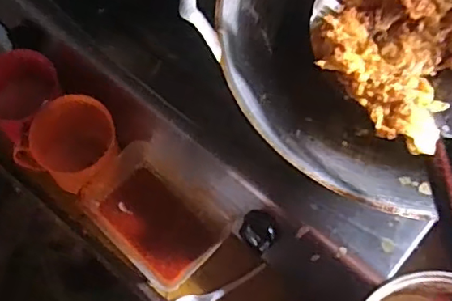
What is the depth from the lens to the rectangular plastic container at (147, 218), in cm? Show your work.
Edges: (103, 171), (203, 265)
Real size parallel to the image plane ≈ 17.7 cm
Apparent size = √((203 - 103)² + (265 - 171)²) = 137 px
Focal length ≈ 550 px
Depth = focal length · real size / apparent size = 550 · 17.7 / 137 = 71.1 cm
